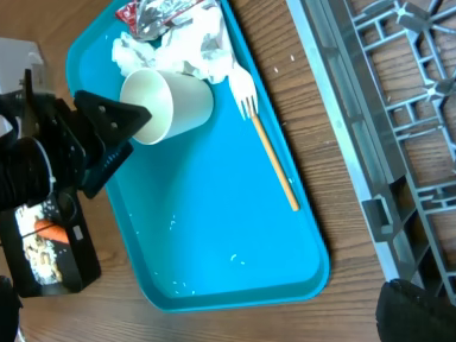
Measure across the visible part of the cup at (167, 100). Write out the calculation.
Physical span ≈ 6.7 cm
Opposite edges: (156, 70), (180, 133)
Span in the image = √((180 - 156)² + (133 - 70)²) = 67 px
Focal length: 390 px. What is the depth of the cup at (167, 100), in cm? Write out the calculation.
Depth = focal length × physical span / span in the image = 390 × 6.7 / 67 = 39.0 cm
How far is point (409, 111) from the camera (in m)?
0.308
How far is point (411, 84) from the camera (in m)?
0.305
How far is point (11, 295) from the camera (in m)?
0.094
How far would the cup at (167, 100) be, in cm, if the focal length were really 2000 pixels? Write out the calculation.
Depth = focal length × physical span / span in the image = 2000 × 6.7 / 67 = 200.0 cm
